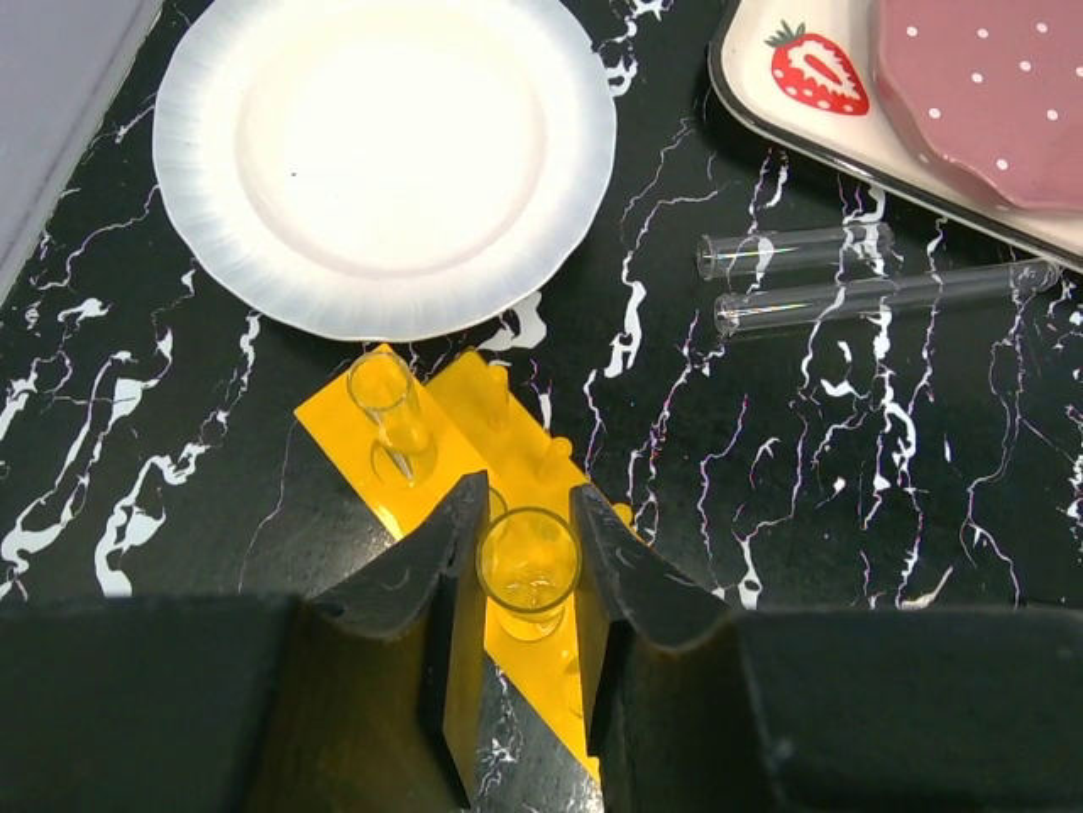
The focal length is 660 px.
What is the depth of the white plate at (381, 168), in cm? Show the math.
Physical size ≈ 20.1 cm
Opposite edges: (156, 170), (611, 170)
Size in the image = 611 - 156 = 455 px
Depth = focal length · physical size / size in the image = 660 · 20.1 / 455 = 29.2 cm
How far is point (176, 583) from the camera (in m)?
0.288
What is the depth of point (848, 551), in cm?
31.0
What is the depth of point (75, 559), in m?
0.288
